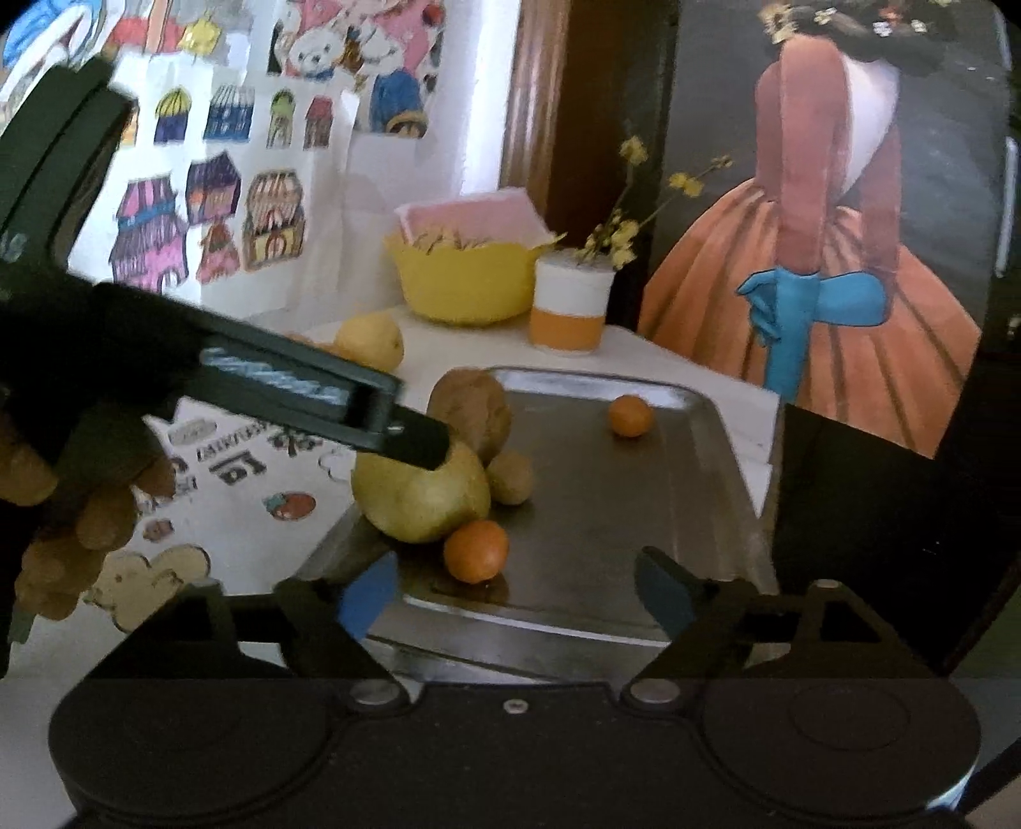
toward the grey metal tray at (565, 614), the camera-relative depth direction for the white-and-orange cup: closer
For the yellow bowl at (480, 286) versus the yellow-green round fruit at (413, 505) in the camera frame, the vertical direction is up.
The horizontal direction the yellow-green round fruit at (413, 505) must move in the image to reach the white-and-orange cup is right.
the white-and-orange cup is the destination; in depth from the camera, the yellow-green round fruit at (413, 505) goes farther
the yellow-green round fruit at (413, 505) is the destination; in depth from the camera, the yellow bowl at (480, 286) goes closer
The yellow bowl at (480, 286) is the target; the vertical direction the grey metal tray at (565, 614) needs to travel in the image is up.
